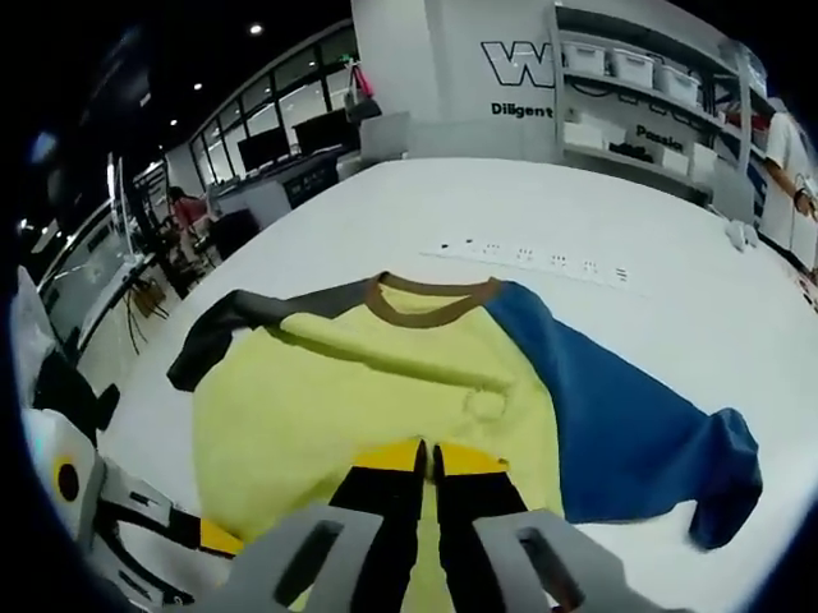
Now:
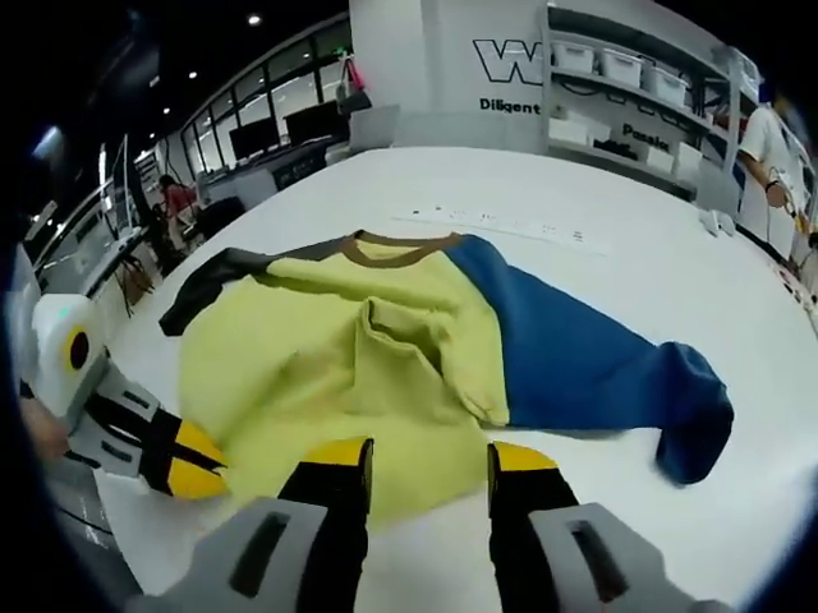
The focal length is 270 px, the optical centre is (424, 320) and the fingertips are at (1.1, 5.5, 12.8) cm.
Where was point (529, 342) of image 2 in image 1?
[583, 420]
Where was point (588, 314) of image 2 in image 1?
[639, 380]
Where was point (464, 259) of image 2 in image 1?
[507, 315]
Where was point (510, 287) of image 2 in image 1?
[559, 350]
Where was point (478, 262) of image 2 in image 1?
[522, 318]
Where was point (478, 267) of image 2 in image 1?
[523, 325]
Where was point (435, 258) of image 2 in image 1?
[475, 315]
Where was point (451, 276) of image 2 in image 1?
[495, 338]
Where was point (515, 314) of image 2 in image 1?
[568, 389]
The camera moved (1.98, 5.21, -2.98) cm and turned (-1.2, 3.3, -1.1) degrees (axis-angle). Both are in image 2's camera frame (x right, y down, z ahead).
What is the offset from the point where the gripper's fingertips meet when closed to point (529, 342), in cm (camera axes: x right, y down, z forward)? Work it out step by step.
Match in image 1: (583, 420)
Lens distortion: too large to triangulate
Depth ≈ 18.4 cm
Right of the camera ≈ 7.6 cm
Down from the camera ≈ 1.6 cm
Offset = (right, down, depth) - fingertips = (7.6, 1.6, 18.4) - (1.1, 5.5, 12.8) = (6.5, -3.9, 5.6) cm
Between the fingers? no
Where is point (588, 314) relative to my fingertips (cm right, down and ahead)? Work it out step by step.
Match in image 1: (639, 380)
Lens distortion: too large to triangulate
Depth ≈ 20.2 cm
Right of the camera ≈ 14.1 cm
Down from the camera ≈ -0.5 cm
Offset = (right, down, depth) - fingertips = (14.1, -0.5, 20.2) - (1.1, 5.5, 12.8) = (13.0, -6.0, 7.4) cm
Between the fingers? no
